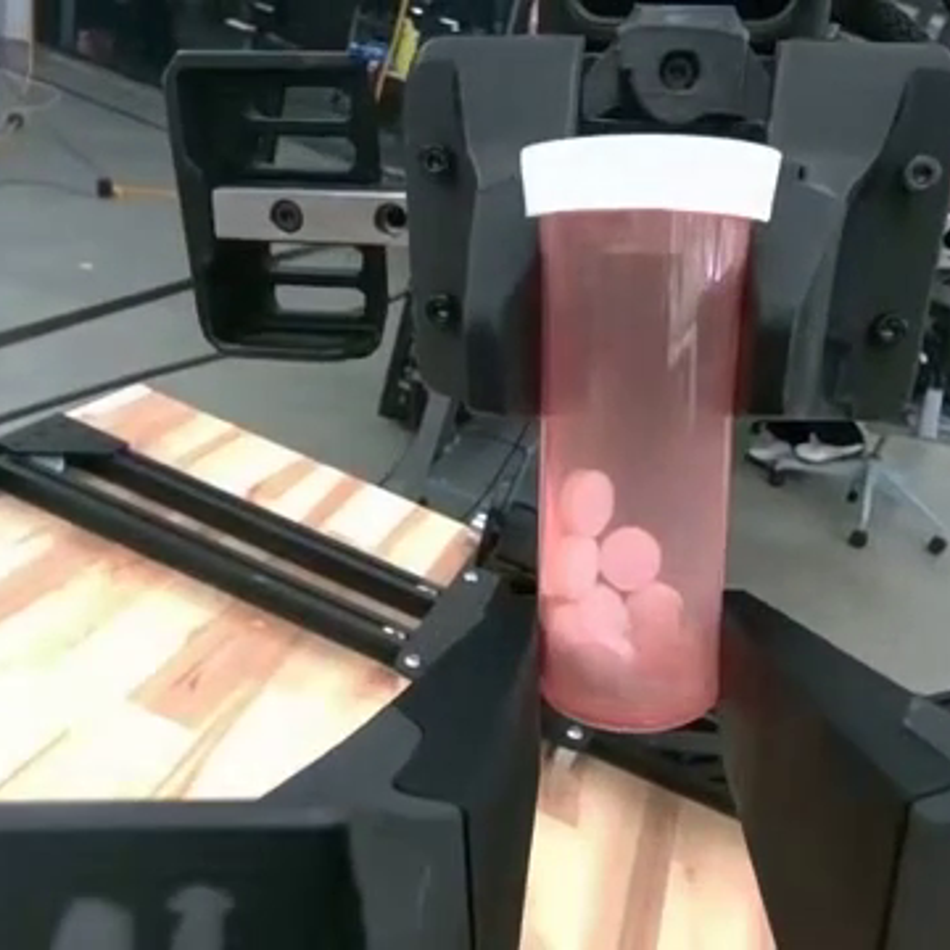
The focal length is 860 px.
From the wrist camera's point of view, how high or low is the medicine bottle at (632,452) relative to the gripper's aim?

2.6 cm up

